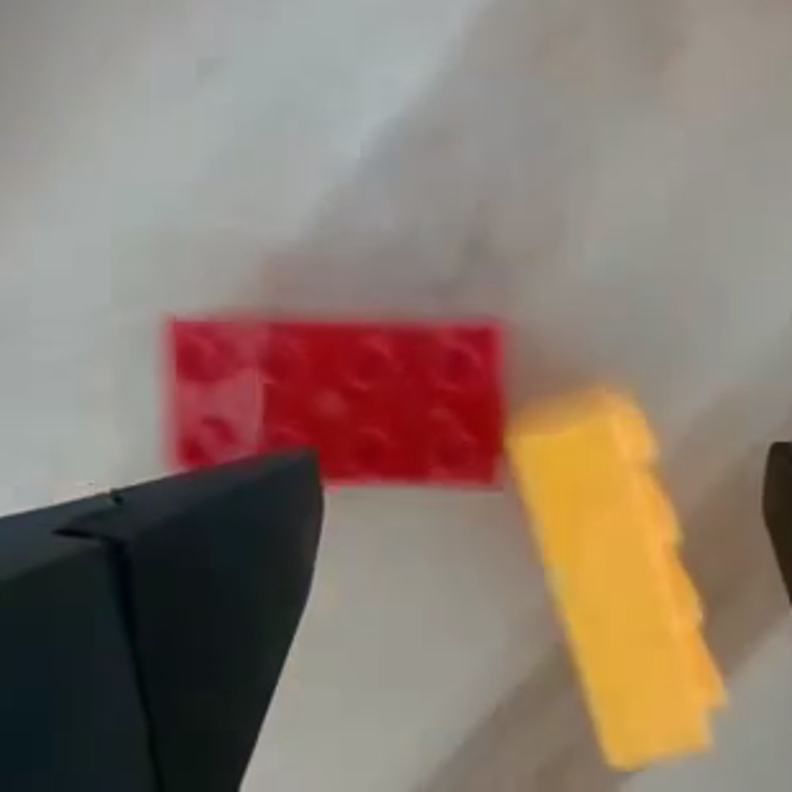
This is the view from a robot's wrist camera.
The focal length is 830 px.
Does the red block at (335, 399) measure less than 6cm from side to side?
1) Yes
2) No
1)
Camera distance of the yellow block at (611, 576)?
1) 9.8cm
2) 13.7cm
2)
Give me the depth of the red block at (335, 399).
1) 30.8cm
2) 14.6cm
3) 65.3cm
2)
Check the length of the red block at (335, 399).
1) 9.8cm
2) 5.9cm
2)
